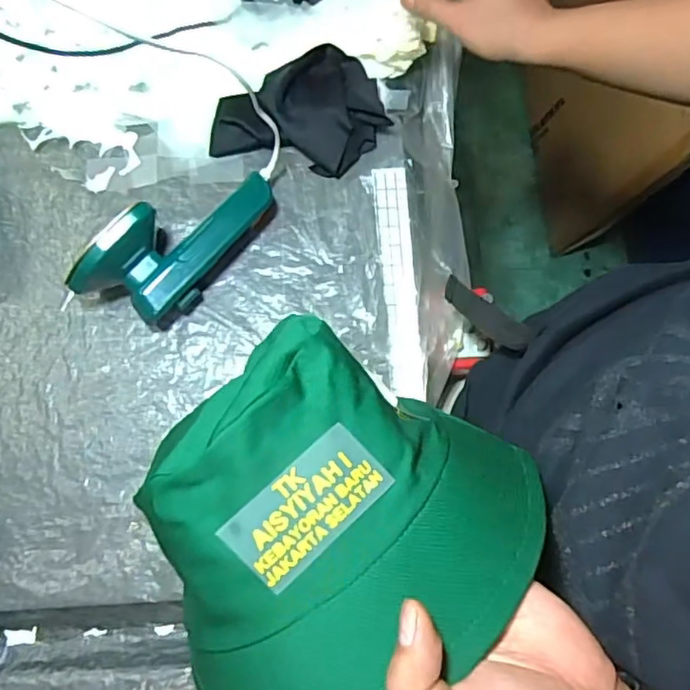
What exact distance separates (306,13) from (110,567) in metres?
0.559

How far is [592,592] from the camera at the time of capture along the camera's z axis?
11.53 inches

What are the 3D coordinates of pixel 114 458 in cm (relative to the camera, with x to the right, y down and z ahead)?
(-20.0, 9.9, 52.0)

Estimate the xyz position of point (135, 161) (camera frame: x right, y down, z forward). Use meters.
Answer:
(-0.206, -0.180, 0.588)

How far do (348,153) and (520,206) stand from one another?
1.037 m

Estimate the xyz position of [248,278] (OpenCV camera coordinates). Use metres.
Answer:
(-0.091, -0.063, 0.564)

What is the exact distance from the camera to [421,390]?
53.1 centimetres

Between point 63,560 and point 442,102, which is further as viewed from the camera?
point 442,102

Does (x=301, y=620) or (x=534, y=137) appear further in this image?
(x=534, y=137)

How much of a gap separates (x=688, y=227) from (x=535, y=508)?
4.287 feet

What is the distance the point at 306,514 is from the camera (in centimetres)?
25.4

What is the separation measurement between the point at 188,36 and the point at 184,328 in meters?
0.297

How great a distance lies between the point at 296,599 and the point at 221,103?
1.624 ft

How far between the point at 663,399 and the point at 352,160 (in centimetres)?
39.1

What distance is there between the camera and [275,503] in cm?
25.3

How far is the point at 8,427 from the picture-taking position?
1.727 feet

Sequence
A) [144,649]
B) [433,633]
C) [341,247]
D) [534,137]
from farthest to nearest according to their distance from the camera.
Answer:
[534,137] > [341,247] > [144,649] > [433,633]

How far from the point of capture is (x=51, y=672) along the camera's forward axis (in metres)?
0.481

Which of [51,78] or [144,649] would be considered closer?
[144,649]

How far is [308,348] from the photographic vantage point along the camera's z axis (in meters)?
0.284

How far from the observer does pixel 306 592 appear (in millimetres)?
246

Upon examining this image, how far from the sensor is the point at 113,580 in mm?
493

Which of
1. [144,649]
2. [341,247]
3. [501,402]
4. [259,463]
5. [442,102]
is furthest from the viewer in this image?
[442,102]
